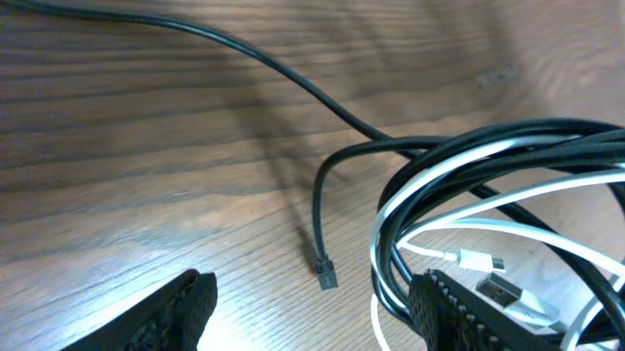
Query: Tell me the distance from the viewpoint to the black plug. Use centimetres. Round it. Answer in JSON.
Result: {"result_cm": 19}
